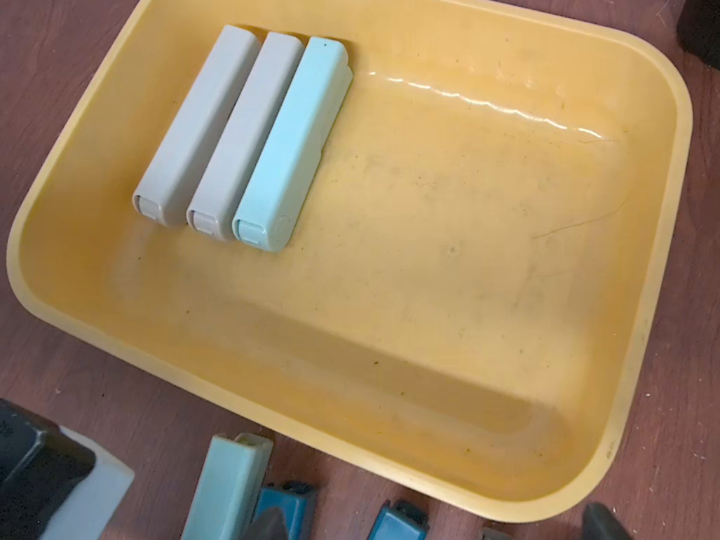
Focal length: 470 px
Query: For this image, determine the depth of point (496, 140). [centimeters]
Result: Roughly 31.9 cm.
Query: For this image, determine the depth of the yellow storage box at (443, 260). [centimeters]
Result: Roughly 30.6 cm.
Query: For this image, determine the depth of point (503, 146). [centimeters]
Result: Roughly 31.6 cm.
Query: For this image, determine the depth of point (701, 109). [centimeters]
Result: Roughly 28.8 cm.
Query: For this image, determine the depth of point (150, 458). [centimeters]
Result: Roughly 32.3 cm.
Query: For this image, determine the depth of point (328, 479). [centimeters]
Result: Roughly 29.0 cm.
